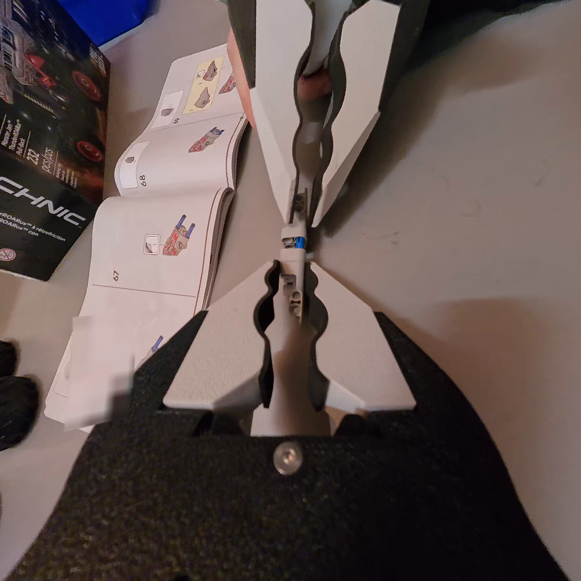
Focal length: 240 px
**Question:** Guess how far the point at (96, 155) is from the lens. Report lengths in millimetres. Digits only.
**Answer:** 265

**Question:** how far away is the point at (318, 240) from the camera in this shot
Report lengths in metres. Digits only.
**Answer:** 0.165

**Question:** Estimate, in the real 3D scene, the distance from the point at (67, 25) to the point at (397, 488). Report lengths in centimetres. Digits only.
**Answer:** 50.6

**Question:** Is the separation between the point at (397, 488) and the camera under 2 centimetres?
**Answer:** nope

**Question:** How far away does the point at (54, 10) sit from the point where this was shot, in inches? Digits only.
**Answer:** 10.8

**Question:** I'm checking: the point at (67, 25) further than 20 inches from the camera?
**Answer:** nope

